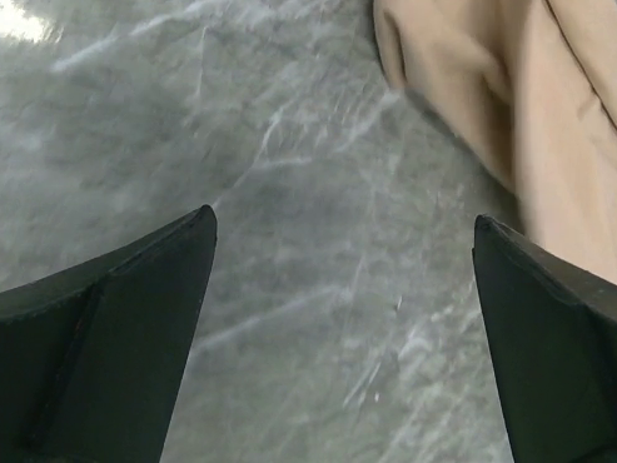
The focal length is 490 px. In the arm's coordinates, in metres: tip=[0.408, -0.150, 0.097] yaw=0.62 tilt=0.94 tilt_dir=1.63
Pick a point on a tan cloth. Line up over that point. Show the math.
Tan cloth: pixel (502, 25)
Where the gripper would land: (241, 186)
Error right in the picture ≈ 0.129 m
Error up in the picture ≈ 0.077 m
Picture right, in the arm's axes = (cos(yaw), sin(yaw)) = (cos(0.62), sin(0.62)) = (0.814, 0.581)
Picture up, in the arm's axes = (-sin(yaw), cos(yaw)) = (-0.581, 0.814)
Move = error right × picture right + error up × picture up = 0.129 × (0.814, 0.581) + 0.077 × (-0.581, 0.814) = (0.060, 0.138) m
Goal = tip + move = (0.408, -0.150) + (0.060, 0.138) = (0.468, -0.012) m
Distance to move = √(0.060² + 0.138²) = 0.150 m
Already lined up (within 0.02 m)? 0.150 ≥ 0.02, so no
